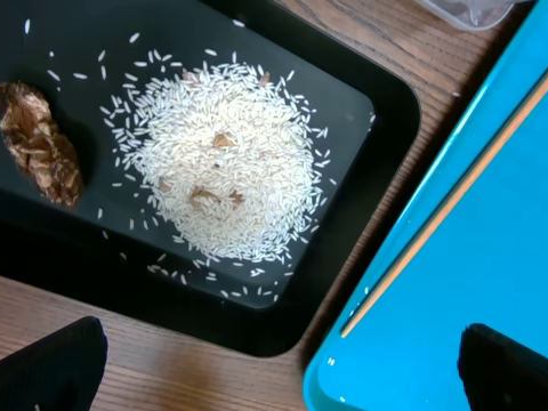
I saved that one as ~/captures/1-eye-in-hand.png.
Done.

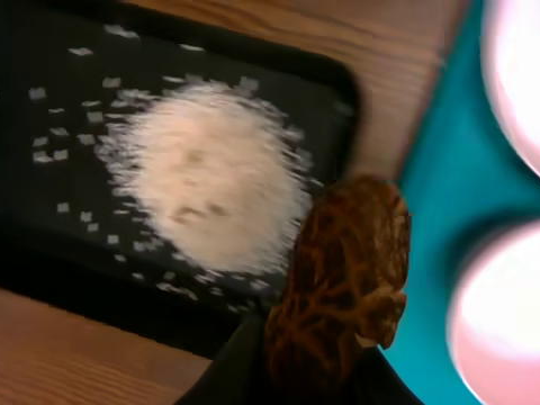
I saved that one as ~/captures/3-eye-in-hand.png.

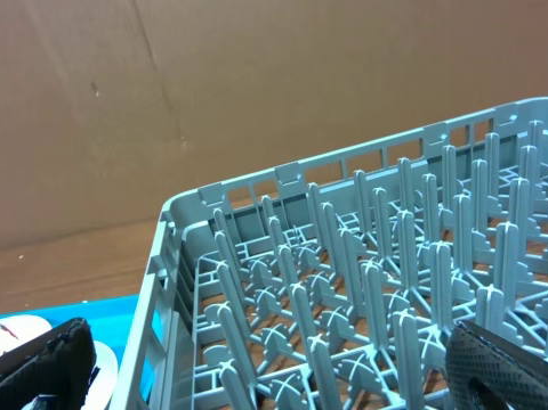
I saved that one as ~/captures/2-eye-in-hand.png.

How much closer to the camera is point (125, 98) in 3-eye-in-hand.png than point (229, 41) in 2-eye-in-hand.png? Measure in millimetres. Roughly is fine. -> 268 millimeters
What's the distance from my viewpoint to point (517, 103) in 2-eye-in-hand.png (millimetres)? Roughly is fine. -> 440 millimeters
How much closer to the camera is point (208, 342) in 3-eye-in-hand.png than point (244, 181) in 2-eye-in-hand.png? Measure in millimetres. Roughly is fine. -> 193 millimeters
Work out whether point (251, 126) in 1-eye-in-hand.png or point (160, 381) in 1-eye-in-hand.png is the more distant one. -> point (160, 381) in 1-eye-in-hand.png
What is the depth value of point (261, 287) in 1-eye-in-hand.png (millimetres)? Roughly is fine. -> 263 millimeters
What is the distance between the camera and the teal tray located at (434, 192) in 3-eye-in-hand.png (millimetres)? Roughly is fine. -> 215 millimeters
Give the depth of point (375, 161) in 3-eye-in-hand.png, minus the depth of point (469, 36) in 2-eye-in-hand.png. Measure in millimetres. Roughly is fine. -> -287 millimeters
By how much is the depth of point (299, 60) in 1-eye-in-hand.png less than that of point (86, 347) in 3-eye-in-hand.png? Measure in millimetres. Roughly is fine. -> 75 millimeters
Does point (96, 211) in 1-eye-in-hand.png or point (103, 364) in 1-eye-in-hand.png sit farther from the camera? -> point (96, 211) in 1-eye-in-hand.png
